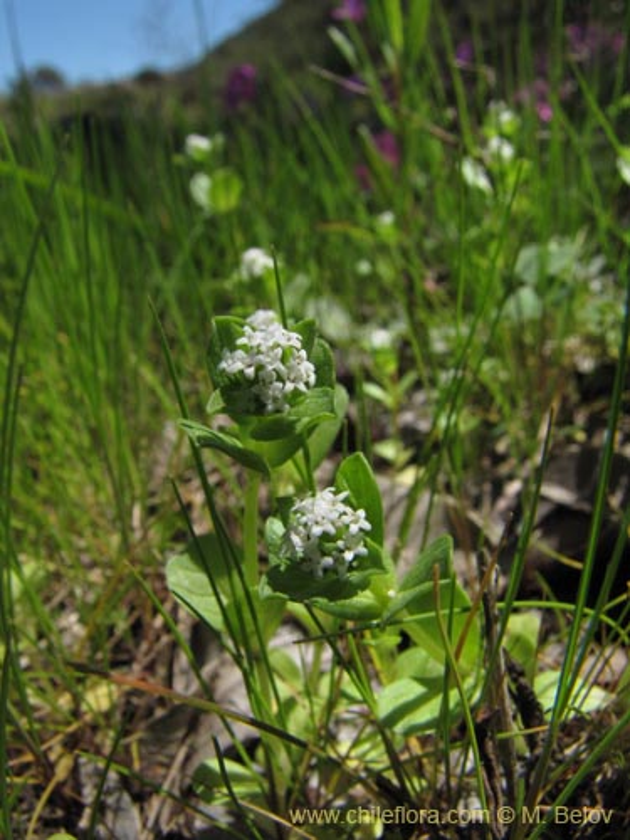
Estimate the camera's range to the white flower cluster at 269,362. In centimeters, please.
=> 20.2 cm
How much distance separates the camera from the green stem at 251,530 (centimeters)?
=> 23.0 cm
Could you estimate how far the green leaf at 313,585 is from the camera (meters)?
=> 0.203 m
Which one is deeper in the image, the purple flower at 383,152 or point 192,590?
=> the purple flower at 383,152
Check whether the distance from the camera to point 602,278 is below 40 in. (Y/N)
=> Y
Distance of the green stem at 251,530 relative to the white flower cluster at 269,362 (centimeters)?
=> 4.1 cm
